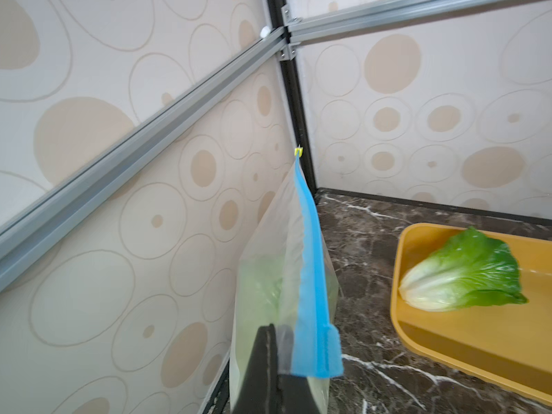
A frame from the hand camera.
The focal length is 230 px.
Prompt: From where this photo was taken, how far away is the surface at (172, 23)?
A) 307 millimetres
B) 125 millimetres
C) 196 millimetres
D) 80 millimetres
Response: A

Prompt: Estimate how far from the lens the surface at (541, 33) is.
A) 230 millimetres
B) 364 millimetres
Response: B

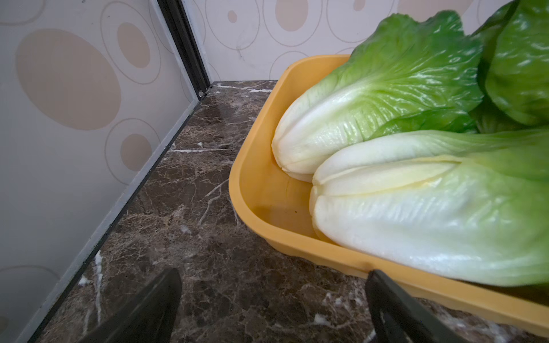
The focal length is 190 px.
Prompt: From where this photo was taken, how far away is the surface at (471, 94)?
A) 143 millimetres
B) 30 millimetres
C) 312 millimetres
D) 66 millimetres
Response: A

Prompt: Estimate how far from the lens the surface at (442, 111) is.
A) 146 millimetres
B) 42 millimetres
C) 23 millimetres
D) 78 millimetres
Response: A

